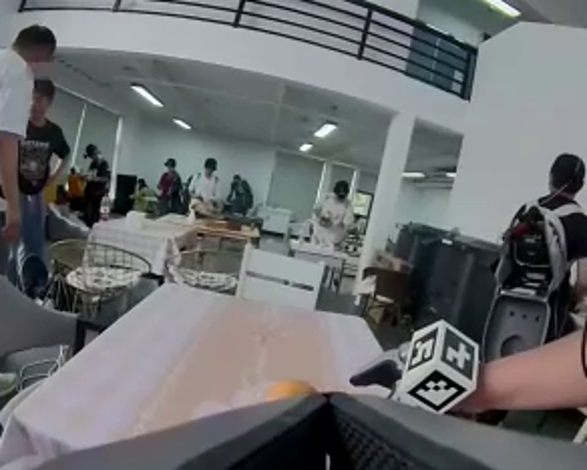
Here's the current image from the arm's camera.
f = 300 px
**In terms of distance to the camera, which is greater: pixel 419,69 or pixel 73,83?
1) pixel 419,69 2) pixel 73,83**
2

**I'd like to know the distance between pixel 189,264 and pixel 399,39.
1) 9.43 meters 2) 3.62 meters 3) 15.22 meters 4) 5.84 meters**
2

**What depth does the camera see pixel 527,109 at?
1) 2.46 meters 2) 0.38 meters 3) 1.31 meters 4) 0.70 meters**
1

